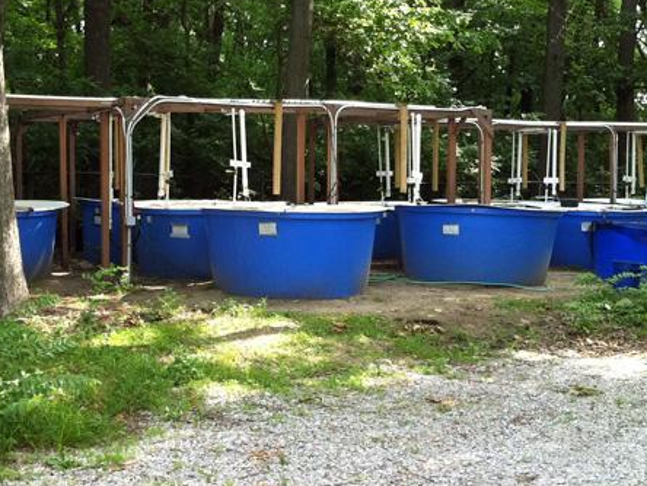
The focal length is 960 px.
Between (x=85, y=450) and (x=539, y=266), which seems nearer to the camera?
(x=85, y=450)

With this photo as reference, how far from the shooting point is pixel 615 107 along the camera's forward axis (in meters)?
26.3

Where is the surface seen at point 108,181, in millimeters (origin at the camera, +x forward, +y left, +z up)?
(11754, 2663, 758)

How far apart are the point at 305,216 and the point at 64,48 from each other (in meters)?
12.6

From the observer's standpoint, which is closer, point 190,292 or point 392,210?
point 190,292

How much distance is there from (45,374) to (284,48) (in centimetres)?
1853

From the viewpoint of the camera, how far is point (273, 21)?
20146mm

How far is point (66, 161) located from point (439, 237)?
5.70m

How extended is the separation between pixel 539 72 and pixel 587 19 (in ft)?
5.82

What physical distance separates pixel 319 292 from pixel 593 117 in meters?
17.5

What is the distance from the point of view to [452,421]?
6.12 metres

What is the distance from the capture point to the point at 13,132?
560 inches

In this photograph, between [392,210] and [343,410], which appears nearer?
[343,410]

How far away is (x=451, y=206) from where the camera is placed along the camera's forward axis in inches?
497

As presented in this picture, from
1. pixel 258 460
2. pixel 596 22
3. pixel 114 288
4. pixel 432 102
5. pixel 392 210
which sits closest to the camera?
pixel 258 460

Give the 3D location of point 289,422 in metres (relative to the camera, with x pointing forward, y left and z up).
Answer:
(6.01, 0.22, -1.12)

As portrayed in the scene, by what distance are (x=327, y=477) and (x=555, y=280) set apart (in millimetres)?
9378

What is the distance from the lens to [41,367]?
22.2 ft

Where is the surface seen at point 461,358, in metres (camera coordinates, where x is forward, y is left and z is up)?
(8.27, -1.17, -0.98)

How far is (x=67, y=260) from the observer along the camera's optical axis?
1344 centimetres

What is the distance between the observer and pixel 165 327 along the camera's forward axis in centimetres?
889

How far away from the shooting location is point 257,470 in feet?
16.4

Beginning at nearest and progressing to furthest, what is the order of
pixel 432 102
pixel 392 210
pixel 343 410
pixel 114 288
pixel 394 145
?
1. pixel 343 410
2. pixel 114 288
3. pixel 392 210
4. pixel 394 145
5. pixel 432 102
